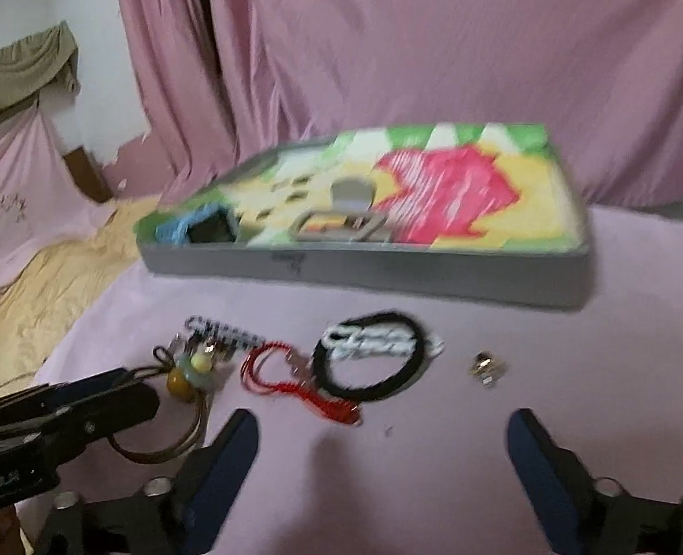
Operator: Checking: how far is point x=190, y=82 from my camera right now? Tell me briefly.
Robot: Around 1.239 m.
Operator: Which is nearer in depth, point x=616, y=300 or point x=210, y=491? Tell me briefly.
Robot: Point x=210, y=491 is in front.
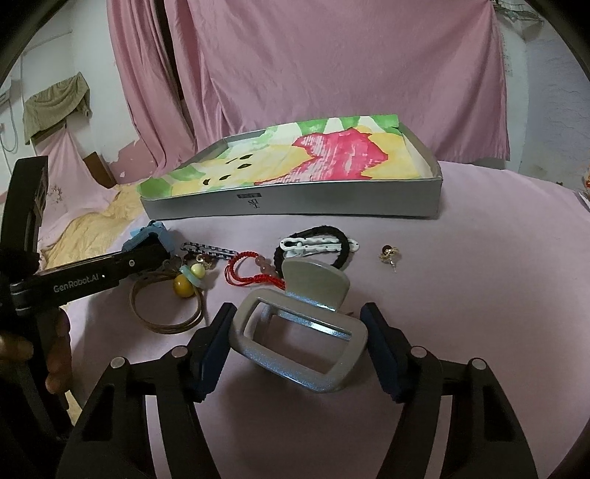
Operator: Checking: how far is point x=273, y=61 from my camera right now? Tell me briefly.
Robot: Around 0.717 m.
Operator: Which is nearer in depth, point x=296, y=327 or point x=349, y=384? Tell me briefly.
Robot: Point x=349, y=384 is in front.
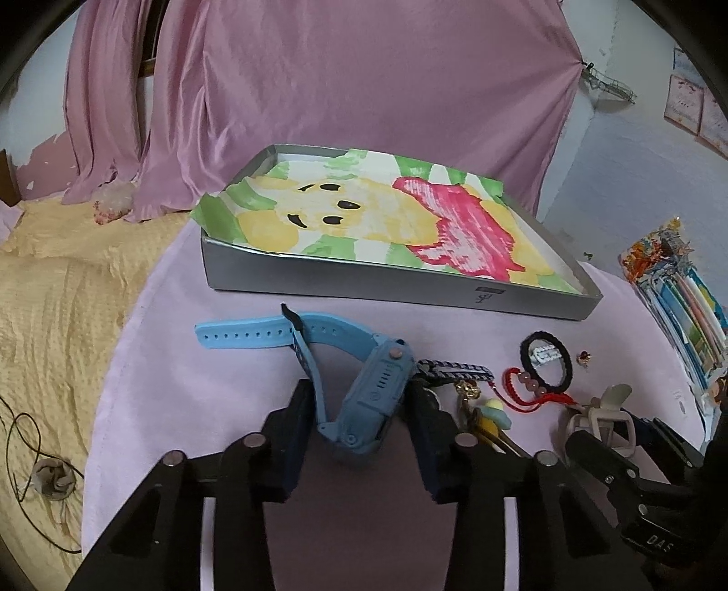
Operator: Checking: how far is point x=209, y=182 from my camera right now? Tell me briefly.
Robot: Around 0.590 m.
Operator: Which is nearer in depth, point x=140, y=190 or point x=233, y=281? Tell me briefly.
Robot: Point x=233, y=281 is in front.
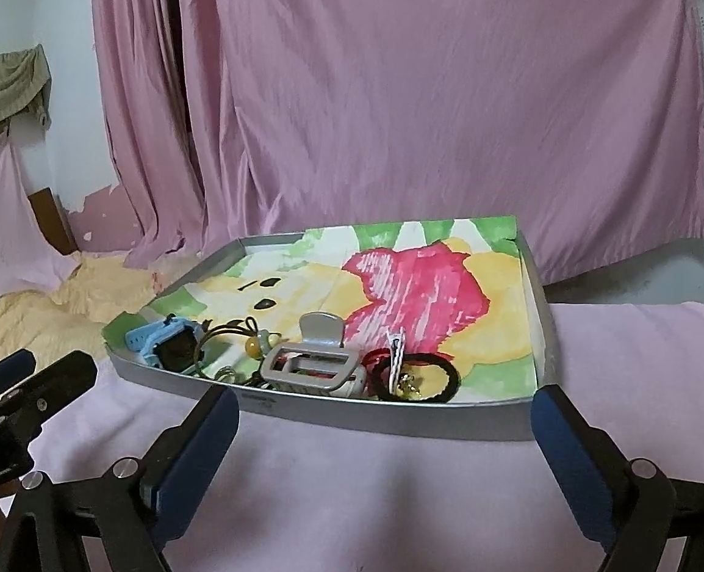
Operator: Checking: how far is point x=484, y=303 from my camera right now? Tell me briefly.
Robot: Around 0.302 m.
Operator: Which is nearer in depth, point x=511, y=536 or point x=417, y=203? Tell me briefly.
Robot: Point x=511, y=536 is in front.
